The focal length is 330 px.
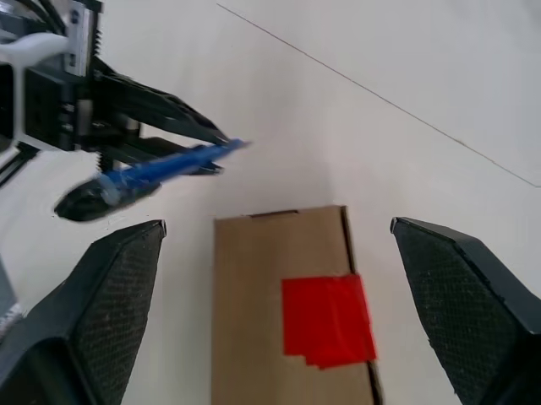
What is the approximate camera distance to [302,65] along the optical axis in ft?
1.285

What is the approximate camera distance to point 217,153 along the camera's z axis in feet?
0.572

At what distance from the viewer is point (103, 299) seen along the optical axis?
2.49 inches

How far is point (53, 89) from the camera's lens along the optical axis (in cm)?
15.6

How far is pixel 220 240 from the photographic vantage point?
0.751 feet

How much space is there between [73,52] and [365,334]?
209mm

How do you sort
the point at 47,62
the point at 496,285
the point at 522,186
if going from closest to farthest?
the point at 496,285 → the point at 47,62 → the point at 522,186

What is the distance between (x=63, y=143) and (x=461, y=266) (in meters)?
0.181

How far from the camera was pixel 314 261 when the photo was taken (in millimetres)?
212

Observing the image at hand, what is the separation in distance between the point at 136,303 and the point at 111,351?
0.015m

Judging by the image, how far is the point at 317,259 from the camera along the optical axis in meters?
0.212

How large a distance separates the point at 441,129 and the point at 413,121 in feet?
0.087

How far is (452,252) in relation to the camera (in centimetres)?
7.2

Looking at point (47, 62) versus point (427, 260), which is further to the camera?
point (47, 62)

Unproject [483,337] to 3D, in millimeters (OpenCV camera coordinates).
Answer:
(42, 26, 63)

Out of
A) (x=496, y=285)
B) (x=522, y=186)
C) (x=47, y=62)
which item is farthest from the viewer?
(x=522, y=186)

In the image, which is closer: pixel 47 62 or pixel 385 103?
pixel 47 62

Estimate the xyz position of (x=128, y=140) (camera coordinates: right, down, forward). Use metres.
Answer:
(-0.079, -0.037, 0.193)

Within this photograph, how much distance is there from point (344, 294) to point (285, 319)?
0.038 meters

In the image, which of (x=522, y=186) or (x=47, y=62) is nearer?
(x=47, y=62)

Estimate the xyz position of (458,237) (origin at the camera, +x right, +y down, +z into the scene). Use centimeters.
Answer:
(4.4, 0.8, 7.5)

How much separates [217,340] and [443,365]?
151 mm

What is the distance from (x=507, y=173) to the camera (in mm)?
279
